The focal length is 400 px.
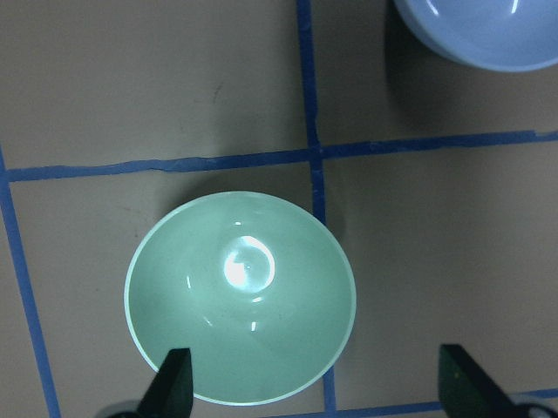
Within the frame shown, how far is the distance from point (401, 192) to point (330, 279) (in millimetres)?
96

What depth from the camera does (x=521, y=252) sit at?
339 mm

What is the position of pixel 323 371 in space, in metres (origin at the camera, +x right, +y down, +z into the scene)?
(0.029, 0.109, 0.275)

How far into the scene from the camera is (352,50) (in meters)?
0.298

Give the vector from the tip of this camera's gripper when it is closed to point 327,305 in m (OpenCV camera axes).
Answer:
(0.021, 0.011, 0.133)

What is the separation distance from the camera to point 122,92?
298 millimetres

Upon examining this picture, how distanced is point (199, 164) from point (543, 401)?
14.87 inches

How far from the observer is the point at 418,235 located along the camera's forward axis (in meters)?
0.332

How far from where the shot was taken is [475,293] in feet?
1.133

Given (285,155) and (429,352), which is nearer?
(285,155)

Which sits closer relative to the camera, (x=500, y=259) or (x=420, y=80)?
(x=420, y=80)

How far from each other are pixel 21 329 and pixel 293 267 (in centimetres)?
23.2

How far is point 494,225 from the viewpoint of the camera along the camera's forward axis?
0.333m

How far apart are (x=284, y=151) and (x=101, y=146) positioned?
0.139 metres

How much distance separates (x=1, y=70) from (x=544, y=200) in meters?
0.430

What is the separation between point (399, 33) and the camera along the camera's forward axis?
0.974 ft

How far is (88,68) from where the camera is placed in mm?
293

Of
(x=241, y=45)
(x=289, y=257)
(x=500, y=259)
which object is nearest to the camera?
(x=241, y=45)

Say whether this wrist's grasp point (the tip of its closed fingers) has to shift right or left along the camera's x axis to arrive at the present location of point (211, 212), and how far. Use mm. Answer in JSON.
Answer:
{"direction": "left", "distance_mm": 61}

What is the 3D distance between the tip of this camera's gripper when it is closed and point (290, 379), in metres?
0.141

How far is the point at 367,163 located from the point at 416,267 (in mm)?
99

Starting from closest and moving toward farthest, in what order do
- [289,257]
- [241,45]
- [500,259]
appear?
[241,45] < [289,257] < [500,259]

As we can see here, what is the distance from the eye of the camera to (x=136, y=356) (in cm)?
34.5

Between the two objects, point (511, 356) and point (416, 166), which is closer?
point (416, 166)

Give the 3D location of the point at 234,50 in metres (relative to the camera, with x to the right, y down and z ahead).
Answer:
(-0.034, -0.117, 0.295)

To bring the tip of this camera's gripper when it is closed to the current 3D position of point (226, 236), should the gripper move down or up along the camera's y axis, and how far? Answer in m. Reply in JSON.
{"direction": "up", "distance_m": 0.037}

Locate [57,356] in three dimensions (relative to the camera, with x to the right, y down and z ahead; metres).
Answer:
(-0.190, 0.124, 0.341)
